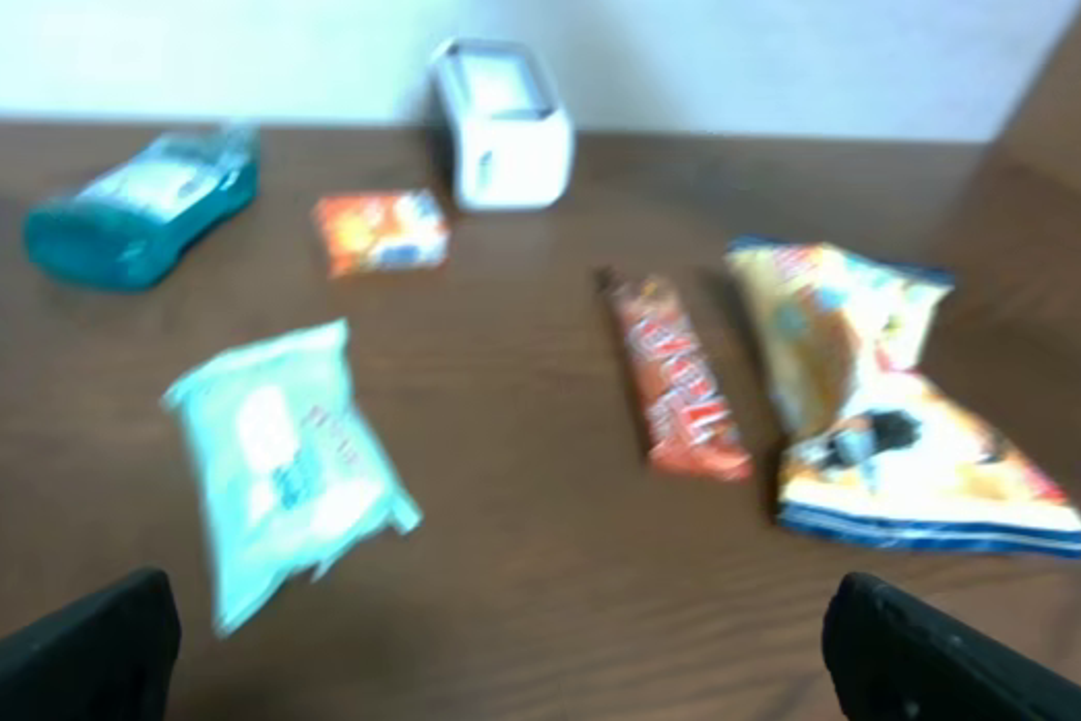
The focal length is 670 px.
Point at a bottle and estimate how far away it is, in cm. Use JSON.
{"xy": [108, 236], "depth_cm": 35.9}
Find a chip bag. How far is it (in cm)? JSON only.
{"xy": [908, 476], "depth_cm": 31.5}
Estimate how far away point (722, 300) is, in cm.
48.0
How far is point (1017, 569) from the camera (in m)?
0.334
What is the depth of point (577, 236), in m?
0.515
